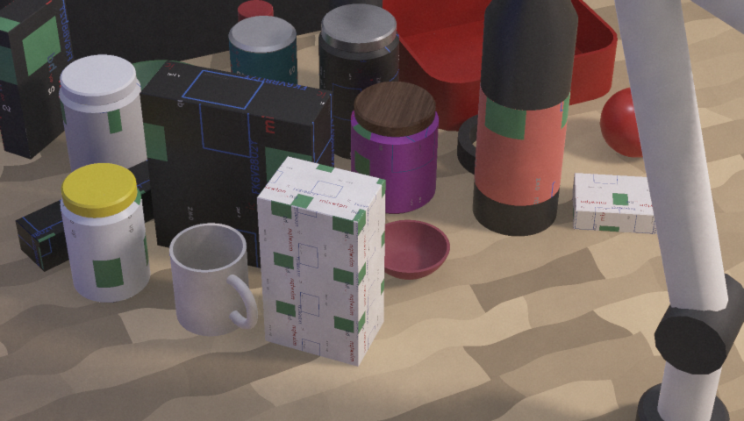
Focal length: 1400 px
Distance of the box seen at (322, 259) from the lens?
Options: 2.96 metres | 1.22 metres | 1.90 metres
1.22 metres
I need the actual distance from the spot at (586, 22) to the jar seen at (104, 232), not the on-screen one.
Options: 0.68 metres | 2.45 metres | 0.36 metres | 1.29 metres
0.68 metres
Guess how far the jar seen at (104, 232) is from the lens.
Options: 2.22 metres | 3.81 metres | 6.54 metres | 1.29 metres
1.29 metres
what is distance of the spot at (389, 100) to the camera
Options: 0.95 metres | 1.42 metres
1.42 metres
